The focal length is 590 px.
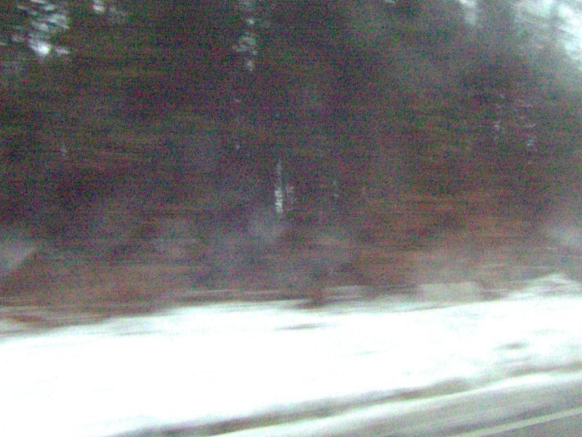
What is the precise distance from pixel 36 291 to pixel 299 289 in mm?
4270

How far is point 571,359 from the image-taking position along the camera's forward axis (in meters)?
7.63

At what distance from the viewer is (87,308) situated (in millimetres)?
8192

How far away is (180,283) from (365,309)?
3492 millimetres

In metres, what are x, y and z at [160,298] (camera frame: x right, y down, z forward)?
(-2.15, 1.27, 9.61)

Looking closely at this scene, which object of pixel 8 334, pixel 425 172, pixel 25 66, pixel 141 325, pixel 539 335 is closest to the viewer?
pixel 25 66

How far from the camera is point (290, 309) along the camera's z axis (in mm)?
8794

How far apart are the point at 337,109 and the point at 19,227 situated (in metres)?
13.8

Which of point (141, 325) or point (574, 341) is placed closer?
point (141, 325)

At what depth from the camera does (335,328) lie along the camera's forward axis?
7340 millimetres

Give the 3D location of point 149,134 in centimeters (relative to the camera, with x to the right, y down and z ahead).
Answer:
(-254, -144, 1053)

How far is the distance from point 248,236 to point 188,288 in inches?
167

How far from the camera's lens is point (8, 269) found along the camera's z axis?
9.86 metres

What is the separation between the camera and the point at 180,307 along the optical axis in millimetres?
9647

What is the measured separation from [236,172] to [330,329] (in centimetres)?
843

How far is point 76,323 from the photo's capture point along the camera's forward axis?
307 inches

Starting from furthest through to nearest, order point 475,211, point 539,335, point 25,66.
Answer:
point 475,211
point 539,335
point 25,66

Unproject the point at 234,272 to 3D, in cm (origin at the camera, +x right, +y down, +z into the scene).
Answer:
(-112, 103, 1151)

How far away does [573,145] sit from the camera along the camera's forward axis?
649 inches

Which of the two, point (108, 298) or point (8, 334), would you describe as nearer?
point (8, 334)

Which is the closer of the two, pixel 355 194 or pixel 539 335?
pixel 539 335

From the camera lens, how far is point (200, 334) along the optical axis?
7.51 meters

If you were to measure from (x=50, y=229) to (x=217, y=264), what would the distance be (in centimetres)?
1101
